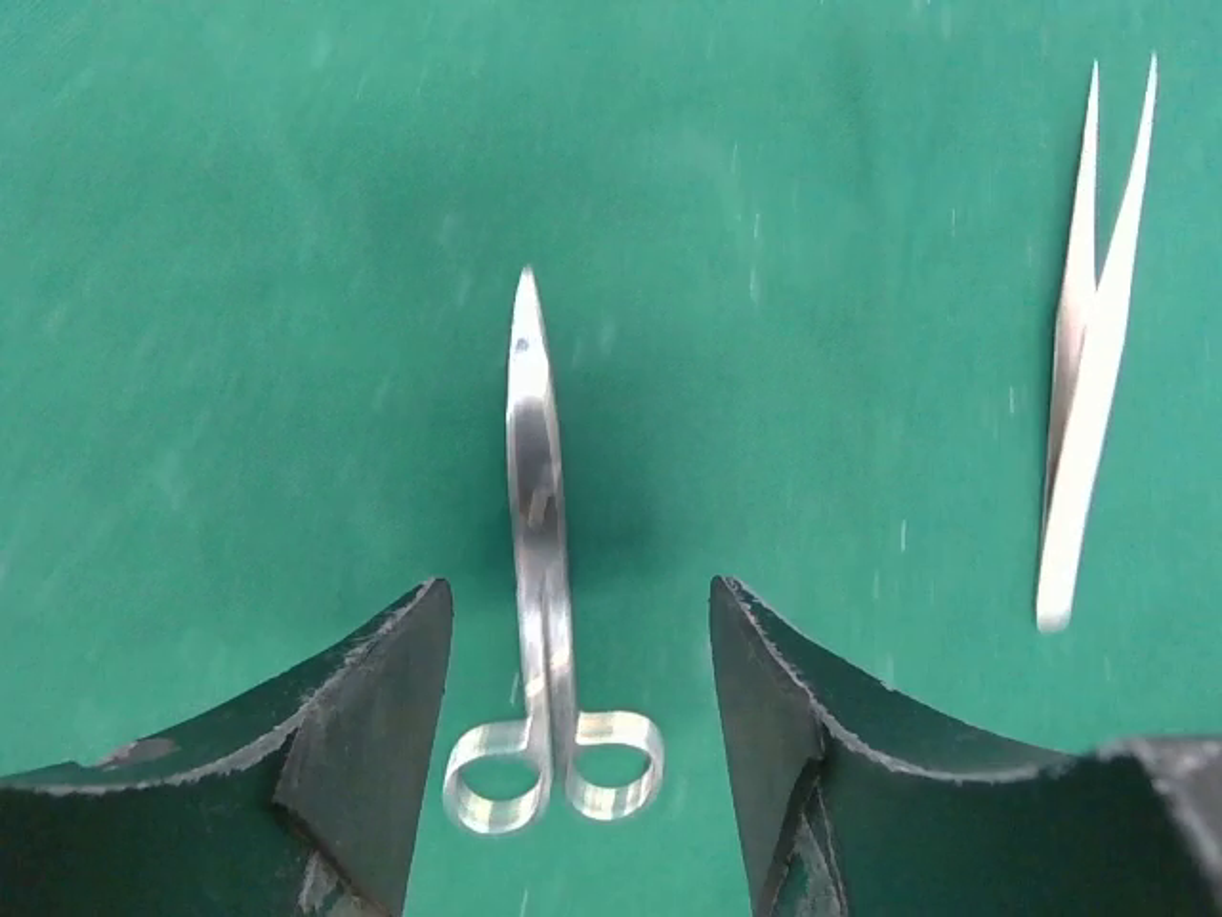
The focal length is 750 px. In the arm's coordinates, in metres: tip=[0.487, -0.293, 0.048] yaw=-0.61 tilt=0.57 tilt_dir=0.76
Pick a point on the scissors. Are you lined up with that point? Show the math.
Scissors: at (541, 535)
Spot straight below the gripper: (573, 540)
Gap right in the image ~ -0.008 m
Gap up in the image ~ 0.002 m
Image right, in the arm's axes = (cos(yaw), sin(yaw)) = (cos(-0.61), sin(-0.61)) = (0.820, -0.573)
Image up, in the arm's axes = (-sin(yaw), cos(yaw)) = (0.573, 0.820)
Move = gap right * image right + gap up * image up = -0.008 * (0.820, -0.573) + 0.002 * (0.573, 0.820) = (-0.005, 0.006) m
New position = tip + move = (0.487, -0.293) + (-0.005, 0.006) = (0.482, -0.287) m
Distance to move = sqrt((-0.005)**2 + 0.006**2) = 0.008 m
Lined up (within 0.02 m)? 0.008 < 0.02, so yes
